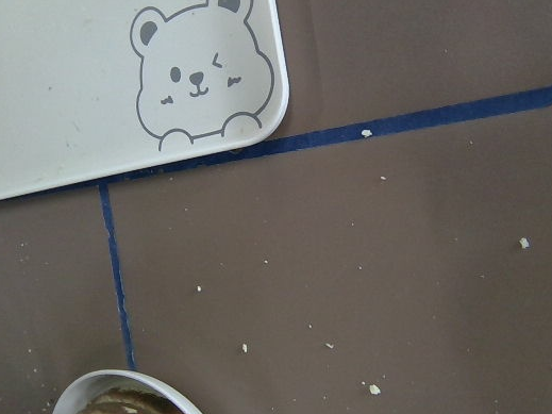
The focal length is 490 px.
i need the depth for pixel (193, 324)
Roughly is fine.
about 0.37 meters
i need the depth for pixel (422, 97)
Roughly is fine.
about 0.27 meters
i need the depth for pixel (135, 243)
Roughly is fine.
about 0.39 meters
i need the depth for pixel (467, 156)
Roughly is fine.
about 0.27 meters
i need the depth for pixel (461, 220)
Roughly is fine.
about 0.27 meters
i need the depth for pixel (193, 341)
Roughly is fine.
about 0.38 meters
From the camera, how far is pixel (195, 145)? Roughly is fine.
about 0.35 meters
